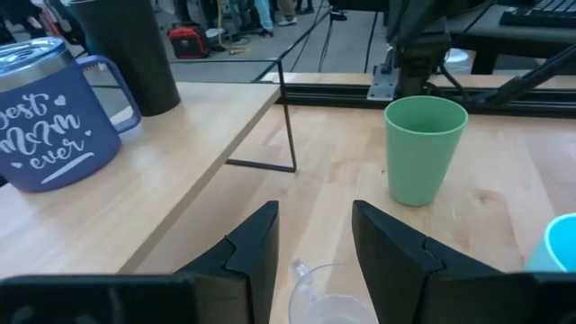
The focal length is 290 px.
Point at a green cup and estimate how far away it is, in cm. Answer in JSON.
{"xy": [427, 120], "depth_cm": 35.4}
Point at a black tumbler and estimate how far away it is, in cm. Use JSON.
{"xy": [119, 23], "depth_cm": 29.0}
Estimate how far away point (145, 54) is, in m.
0.32
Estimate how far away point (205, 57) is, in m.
3.93
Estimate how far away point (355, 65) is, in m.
2.90
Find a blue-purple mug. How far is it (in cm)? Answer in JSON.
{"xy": [60, 143], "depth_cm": 24.6}
